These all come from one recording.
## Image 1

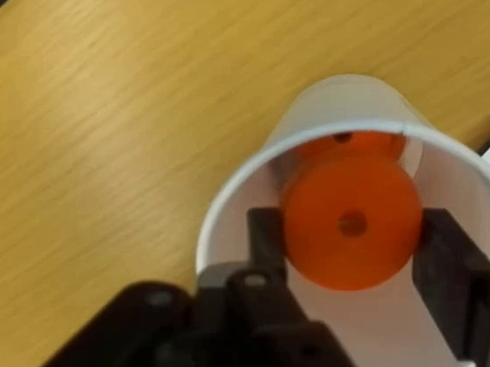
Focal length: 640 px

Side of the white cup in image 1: right.
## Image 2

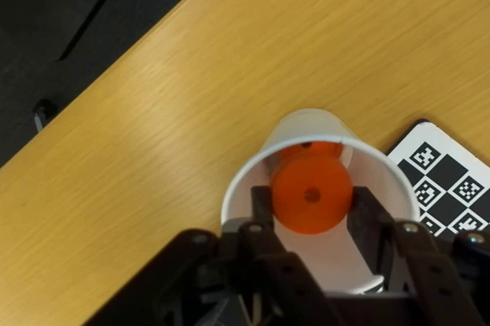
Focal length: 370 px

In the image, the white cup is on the right.
